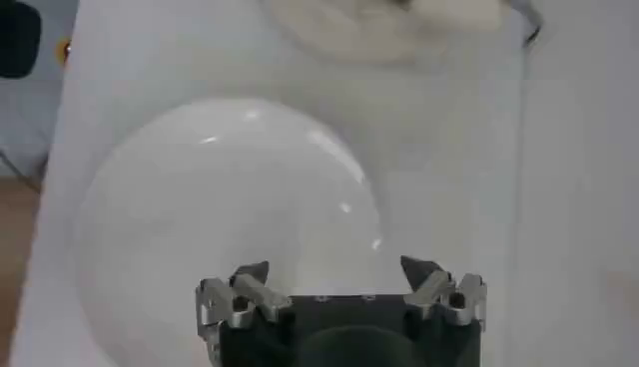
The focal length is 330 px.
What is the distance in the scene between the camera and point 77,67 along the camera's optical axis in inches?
12.68

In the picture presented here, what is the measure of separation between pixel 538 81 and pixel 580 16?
0.093 m

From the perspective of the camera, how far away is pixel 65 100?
12.56 inches

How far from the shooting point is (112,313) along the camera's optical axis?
31.4cm

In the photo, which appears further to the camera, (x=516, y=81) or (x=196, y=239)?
(x=516, y=81)

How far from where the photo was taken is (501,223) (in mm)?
482

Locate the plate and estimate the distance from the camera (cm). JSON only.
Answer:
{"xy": [201, 199], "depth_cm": 35.0}

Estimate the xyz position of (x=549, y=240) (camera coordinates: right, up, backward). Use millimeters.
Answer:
(307, -69, -445)

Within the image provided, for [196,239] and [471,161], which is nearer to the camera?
[196,239]

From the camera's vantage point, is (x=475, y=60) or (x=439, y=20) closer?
(x=439, y=20)

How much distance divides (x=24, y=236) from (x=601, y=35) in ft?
4.555

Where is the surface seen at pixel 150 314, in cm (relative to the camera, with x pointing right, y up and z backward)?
(-17.4, -12.5, -32.9)

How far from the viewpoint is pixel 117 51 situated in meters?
0.333

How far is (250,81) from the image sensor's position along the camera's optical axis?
1.231 ft

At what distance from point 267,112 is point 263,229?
5.08 inches

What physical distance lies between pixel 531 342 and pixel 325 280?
304mm

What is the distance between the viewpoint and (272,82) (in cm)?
38.3

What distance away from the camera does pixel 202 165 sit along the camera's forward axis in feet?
1.144
